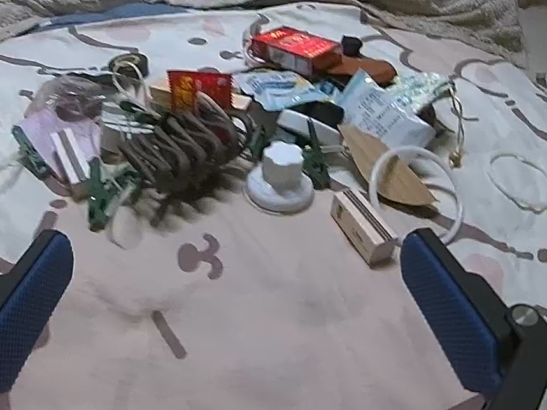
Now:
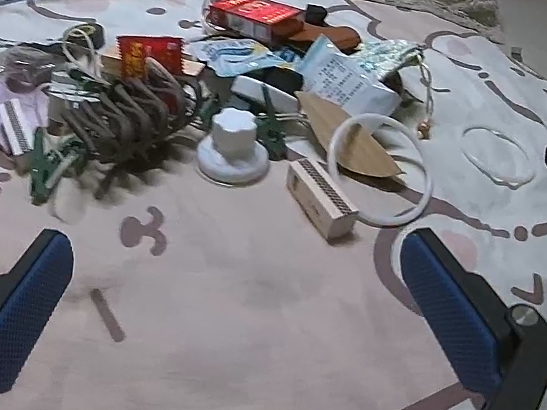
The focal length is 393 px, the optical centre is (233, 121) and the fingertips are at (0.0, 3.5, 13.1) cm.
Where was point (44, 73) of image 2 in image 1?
[96, 104]
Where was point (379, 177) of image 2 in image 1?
[415, 205]
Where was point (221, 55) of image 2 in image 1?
[265, 88]
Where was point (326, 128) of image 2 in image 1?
[367, 160]
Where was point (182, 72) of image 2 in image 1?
[231, 106]
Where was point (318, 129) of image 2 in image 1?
[359, 161]
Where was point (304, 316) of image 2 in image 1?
[348, 333]
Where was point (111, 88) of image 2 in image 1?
[163, 120]
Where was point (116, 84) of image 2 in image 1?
[167, 116]
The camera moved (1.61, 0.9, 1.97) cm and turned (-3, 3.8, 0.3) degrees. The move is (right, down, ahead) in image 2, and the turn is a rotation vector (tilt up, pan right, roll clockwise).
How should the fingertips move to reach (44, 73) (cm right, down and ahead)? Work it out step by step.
In image 1: (96, 104)
Lens distortion: too large to triangulate
Depth by eye ≈ 31.1 cm
Right of the camera ≈ -16.4 cm
Down from the camera ≈ -4.2 cm
From the fingertips = (right, down, depth) - fingertips = (-16.4, -4.2, 31.1) - (0.0, 3.5, 13.1) = (-16.4, -7.7, 18.0) cm
Would the fingertips close on that exact spot? no
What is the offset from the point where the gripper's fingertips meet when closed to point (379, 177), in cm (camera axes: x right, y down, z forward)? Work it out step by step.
In image 1: (415, 205)
Lens distortion: too large to triangulate
Depth by eye ≈ 26.7 cm
Right of the camera ≈ 10.5 cm
Down from the camera ≈ 4.1 cm
From the fingertips = (right, down, depth) - fingertips = (10.5, 4.1, 26.7) - (0.0, 3.5, 13.1) = (10.5, 0.6, 13.6) cm
Would the fingertips close on that exact spot? no
